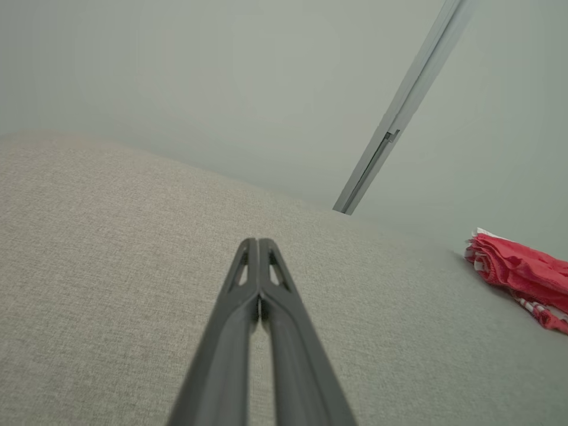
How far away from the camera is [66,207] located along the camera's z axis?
254 millimetres

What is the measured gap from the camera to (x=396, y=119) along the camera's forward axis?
738 millimetres

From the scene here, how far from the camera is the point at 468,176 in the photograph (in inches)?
32.32

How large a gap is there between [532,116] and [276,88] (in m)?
0.640

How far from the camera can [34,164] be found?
11.83 inches

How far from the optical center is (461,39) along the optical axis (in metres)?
0.659

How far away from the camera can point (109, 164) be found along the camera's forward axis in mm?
355

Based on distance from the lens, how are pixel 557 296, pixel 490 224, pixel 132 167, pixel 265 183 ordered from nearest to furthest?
pixel 132 167
pixel 557 296
pixel 265 183
pixel 490 224

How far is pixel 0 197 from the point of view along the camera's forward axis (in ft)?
0.780

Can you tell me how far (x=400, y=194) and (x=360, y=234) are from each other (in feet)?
1.492

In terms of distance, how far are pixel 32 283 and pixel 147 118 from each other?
1.933 ft

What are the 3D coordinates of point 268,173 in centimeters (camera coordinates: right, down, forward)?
(-4.0, -10.5, 77.2)

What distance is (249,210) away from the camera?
375 mm

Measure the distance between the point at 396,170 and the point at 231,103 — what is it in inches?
18.19

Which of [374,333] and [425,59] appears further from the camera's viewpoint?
[425,59]

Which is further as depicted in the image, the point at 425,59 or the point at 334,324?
the point at 425,59

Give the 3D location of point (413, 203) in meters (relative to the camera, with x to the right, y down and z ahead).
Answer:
(0.370, -0.026, 0.857)

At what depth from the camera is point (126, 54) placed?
61.1cm

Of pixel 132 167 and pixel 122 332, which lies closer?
pixel 122 332

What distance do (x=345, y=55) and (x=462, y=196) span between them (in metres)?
0.517

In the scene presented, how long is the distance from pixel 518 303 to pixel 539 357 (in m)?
0.134

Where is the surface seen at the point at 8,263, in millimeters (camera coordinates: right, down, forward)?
(-193, 35, 186)

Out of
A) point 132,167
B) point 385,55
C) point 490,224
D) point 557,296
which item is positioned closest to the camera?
point 132,167
